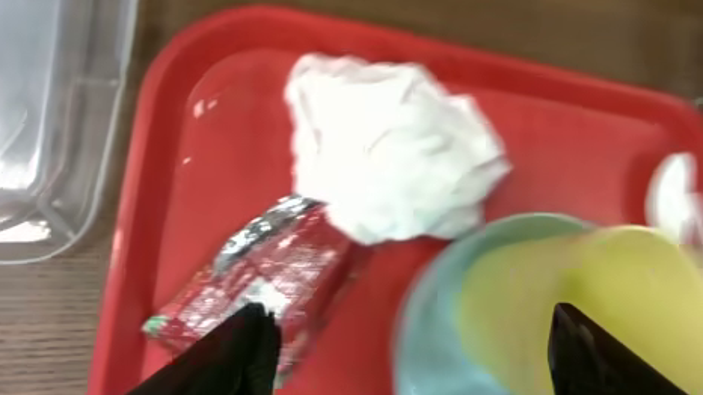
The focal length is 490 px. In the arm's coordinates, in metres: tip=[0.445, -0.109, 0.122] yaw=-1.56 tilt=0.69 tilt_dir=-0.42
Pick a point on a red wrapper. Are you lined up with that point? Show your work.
Red wrapper: pixel (255, 278)
Going straight down, the gripper lands at: (321, 276)
Offset right in the picture: about -0.026 m
Offset up in the picture: about -0.001 m
Picture right, in the arm's axes = (cos(yaw), sin(yaw)) = (cos(-1.56), sin(-1.56)) = (0.011, -1.000)
Picture up, in the arm's axes = (-sin(yaw), cos(yaw)) = (1.000, 0.011)
Move = offset right * picture right + offset up * picture up = -0.026 * (0.011, -1.000) + (-0.001) * (1.000, 0.011) = (-0.001, 0.026) m
Target = tip + move = (0.445, -0.109) + (-0.001, 0.026) = (0.444, -0.083) m
Length of the move = sqrt((-0.001)^2 + 0.026^2) = 0.026 m
Lined up (within 0.02 m)? 0.026 >= 0.02, so no
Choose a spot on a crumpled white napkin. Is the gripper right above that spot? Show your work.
Crumpled white napkin: pixel (391, 151)
Going straight down, the gripper lands at: (321, 276)
Offset right in the picture: about 0.023 m
Offset up in the picture: about 0.051 m
Picture right, in the arm's axes = (cos(yaw), sin(yaw)) = (cos(-1.56), sin(-1.56)) = (0.011, -1.000)
Picture up, in the arm's axes = (-sin(yaw), cos(yaw)) = (1.000, 0.011)
Move = offset right * picture right + offset up * picture up = 0.023 * (0.011, -1.000) + 0.051 * (1.000, 0.011) = (0.051, -0.022) m
Target = tip + move = (0.445, -0.109) + (0.051, -0.022) = (0.496, -0.131) m
Length of the move = sqrt(0.051^2 + (-0.022)^2) = 0.056 m
Lined up (within 0.02 m)? 0.056 >= 0.02, so no
